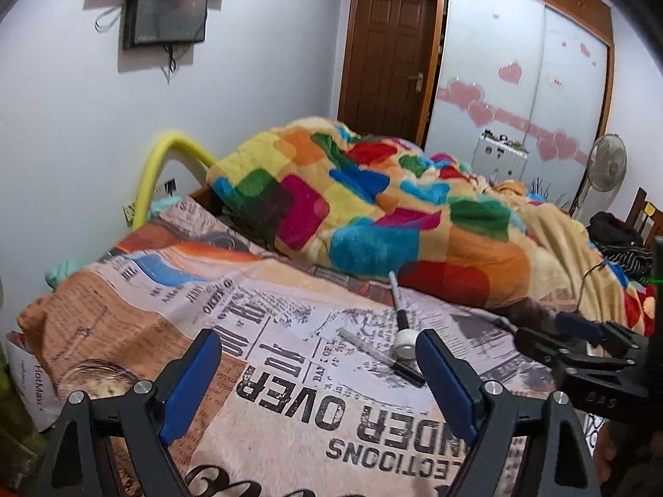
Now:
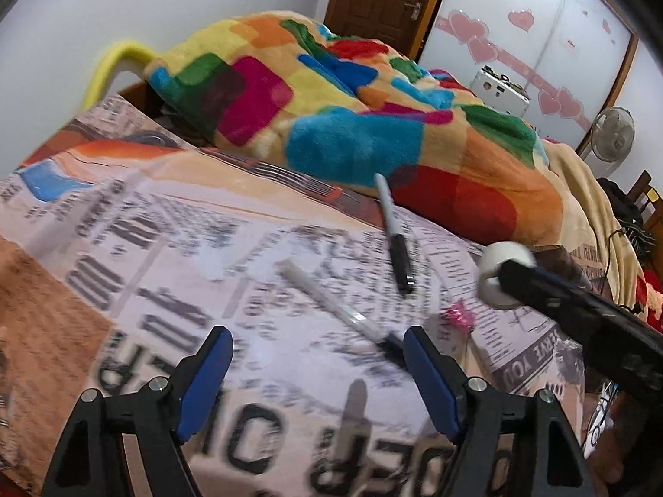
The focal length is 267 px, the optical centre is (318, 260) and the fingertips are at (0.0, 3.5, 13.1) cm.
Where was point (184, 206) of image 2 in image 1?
[277, 298]
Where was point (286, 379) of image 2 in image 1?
[344, 384]
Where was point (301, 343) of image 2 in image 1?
[352, 367]
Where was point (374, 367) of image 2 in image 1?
[389, 378]
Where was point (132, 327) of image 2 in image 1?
[260, 364]
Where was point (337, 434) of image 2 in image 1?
[371, 409]
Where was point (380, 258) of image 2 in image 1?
[391, 324]
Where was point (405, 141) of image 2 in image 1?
[407, 245]
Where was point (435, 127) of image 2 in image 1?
[427, 231]
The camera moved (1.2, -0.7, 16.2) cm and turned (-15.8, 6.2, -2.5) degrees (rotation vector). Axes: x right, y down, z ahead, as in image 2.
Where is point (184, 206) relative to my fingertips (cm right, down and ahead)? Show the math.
Same point in image 1: (277, 298)
Lens distortion: too large to triangulate
Depth ≈ 19.0 cm
Right of the camera ≈ -10.6 cm
Down from the camera ≈ -4.3 cm
From the fingertips = (right, down, depth) - fingertips = (-10.6, -4.3, 19.0) - (0.0, 3.5, 13.1) = (-10.6, -7.8, 5.9) cm
Between the fingers? no
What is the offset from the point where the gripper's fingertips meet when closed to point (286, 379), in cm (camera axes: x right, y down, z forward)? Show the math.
Same point in image 1: (344, 384)
Lens distortion: too large to triangulate
Depth ≈ 13.2 cm
Right of the camera ≈ -1.7 cm
Down from the camera ≈ 6.4 cm
From the fingertips = (right, down, depth) - fingertips = (-1.7, 6.4, 13.2) - (0.0, 3.5, 13.1) = (-1.7, 2.9, 0.1) cm
Between the fingers? no
